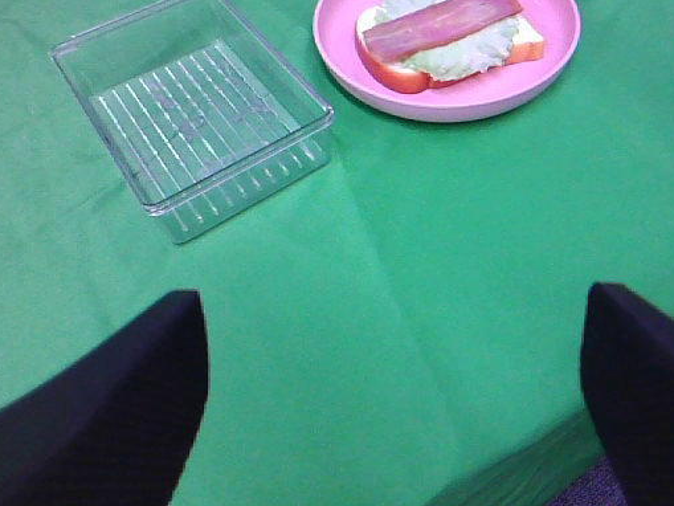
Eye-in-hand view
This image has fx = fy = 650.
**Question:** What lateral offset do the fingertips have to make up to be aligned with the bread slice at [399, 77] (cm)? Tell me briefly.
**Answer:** About 1.1 centimeters right.

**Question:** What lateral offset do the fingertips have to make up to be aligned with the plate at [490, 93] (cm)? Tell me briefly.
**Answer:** About 8.1 centimeters right.

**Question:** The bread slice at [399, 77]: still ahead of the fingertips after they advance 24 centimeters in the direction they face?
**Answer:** Yes

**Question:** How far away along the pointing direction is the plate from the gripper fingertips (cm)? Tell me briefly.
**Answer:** About 38.3 centimeters along the axis.

